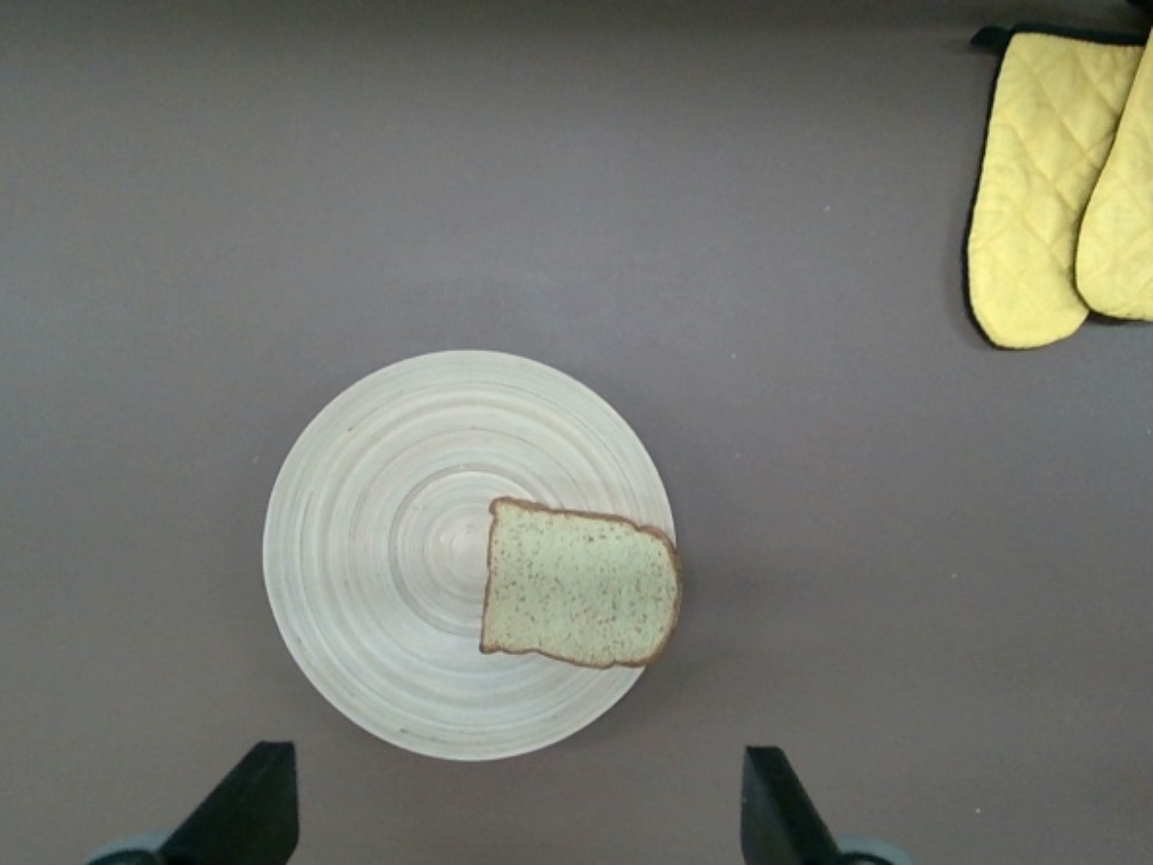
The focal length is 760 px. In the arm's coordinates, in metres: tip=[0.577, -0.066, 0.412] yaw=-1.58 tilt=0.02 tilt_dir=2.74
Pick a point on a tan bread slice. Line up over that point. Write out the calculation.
Tan bread slice: pixel (585, 585)
Going straight down, the gripper lands at: (562, 502)
Error right in the picture ≈ 0.016 m
Error up in the picture ≈ -0.056 m
Picture right, in the arm's axes = (cos(yaw), sin(yaw)) = (cos(-1.58), sin(-1.58)) = (-0.009, -1.000)
Picture up, in the arm's axes = (-sin(yaw), cos(yaw)) = (1.000, -0.009)
Move = error right × picture right + error up × picture up = 0.016 × (-0.009, -1.000) + (-0.056) × (1.000, -0.009) = (-0.056, -0.015) m
New position = tip + move = (0.577, -0.066) + (-0.056, -0.015) = (0.521, -0.081) m
Distance to move = √((-0.056)² + (-0.015)²) = 0.058 m
Lined up to begin with (within 0.02 m)? 0.058 ≥ 0.02, so no
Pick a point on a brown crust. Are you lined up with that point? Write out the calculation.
Brown crust: pixel (528, 505)
Going straight down, the gripper lands at: (562, 502)
Error right in the picture ≈ -0.025 m
Error up in the picture ≈ 0.000 m
Picture right, in the arm's axes = (cos(yaw), sin(yaw)) = (cos(-1.58), sin(-1.58)) = (-0.009, -1.000)
Picture up, in the arm's axes = (-sin(yaw), cos(yaw)) = (1.000, -0.009)
Move = error right × picture right + error up × picture up = -0.025 × (-0.009, -1.000) + 0.000 × (1.000, -0.009) = (0.000, 0.025) m
New position = tip + move = (0.577, -0.066) + (0.000, 0.025) = (0.577, -0.041) m
Distance to move = √(0.000² + 0.025²) = 0.025 m
Lined up (within 0.02 m)? 0.025 ≥ 0.02, so no
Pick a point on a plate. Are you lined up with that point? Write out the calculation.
Plate: pixel (390, 482)
Going straight down, the gripper lands at: (562, 502)
Error right in the picture ≈ -0.128 m
Error up in the picture ≈ 0.018 m
Picture right, in the arm's axes = (cos(yaw), sin(yaw)) = (cos(-1.58), sin(-1.58)) = (-0.009, -1.000)
Picture up, in the arm's axes = (-sin(yaw), cos(yaw)) = (1.000, -0.009)
Move = error right × picture right + error up × picture up = -0.128 × (-0.009, -1.000) + 0.018 × (1.000, -0.009) = (0.019, 0.128) m
New position = tip + move = (0.577, -0.066) + (0.019, 0.128) = (0.596, 0.062) m
Distance to move = √(0.019² + 0.128²) = 0.129 m
Lined up (within 0.02 m)? 0.129 ≥ 0.02, so no
